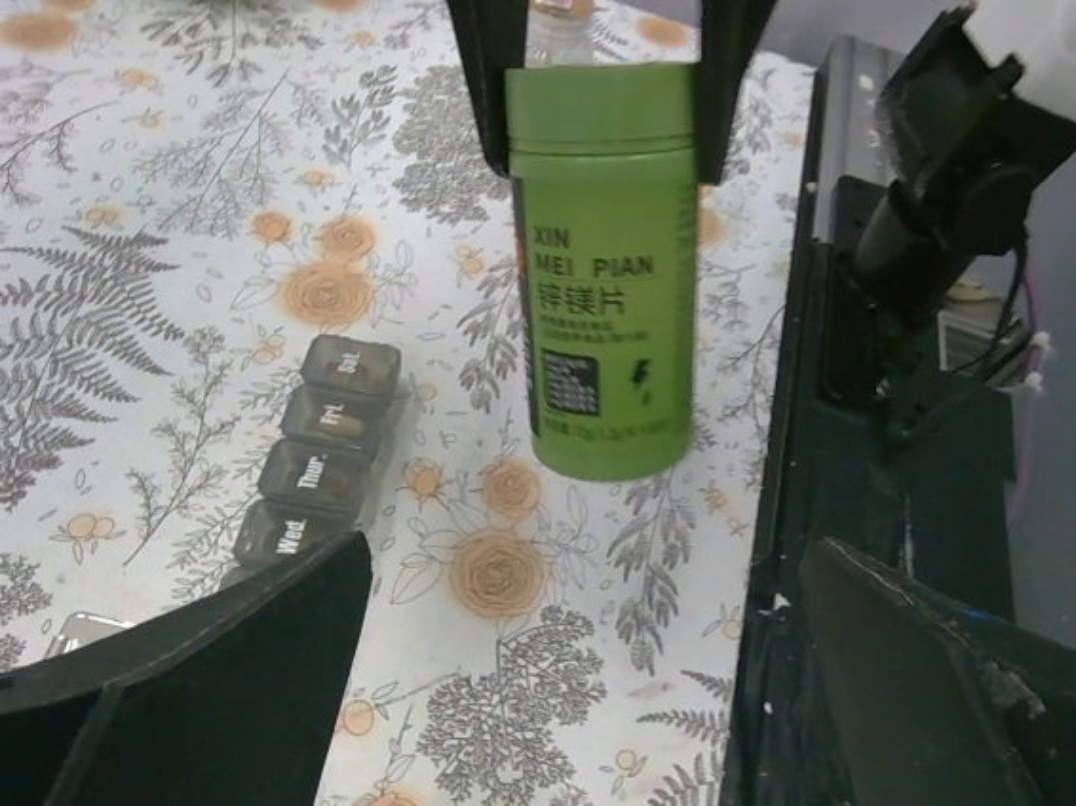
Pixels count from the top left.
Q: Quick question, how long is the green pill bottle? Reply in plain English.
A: 10.4 cm.
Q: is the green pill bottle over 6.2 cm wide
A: nope
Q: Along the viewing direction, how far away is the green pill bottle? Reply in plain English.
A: It's 16.6 cm away.
